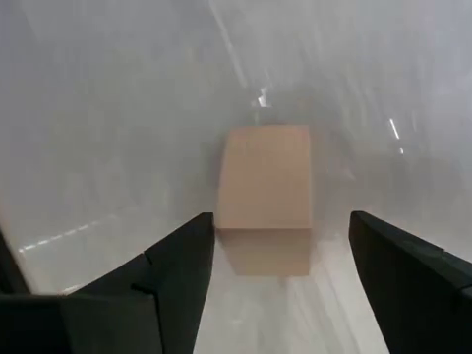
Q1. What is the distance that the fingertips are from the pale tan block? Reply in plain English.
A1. 1.8 centimetres away.

